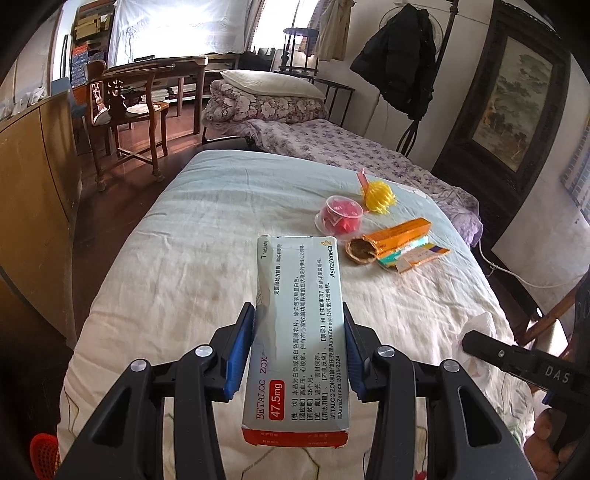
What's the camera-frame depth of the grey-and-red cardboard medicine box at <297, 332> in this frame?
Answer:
91 mm
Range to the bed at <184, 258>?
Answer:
185 mm
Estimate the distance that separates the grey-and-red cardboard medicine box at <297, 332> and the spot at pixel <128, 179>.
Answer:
1529 mm
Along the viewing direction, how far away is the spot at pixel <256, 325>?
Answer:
96 mm
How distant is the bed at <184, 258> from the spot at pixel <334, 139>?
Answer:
1280 mm
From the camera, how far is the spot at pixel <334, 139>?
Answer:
1225 mm
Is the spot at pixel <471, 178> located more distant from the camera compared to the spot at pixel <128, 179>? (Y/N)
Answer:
N
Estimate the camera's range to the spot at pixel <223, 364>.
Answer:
70 mm
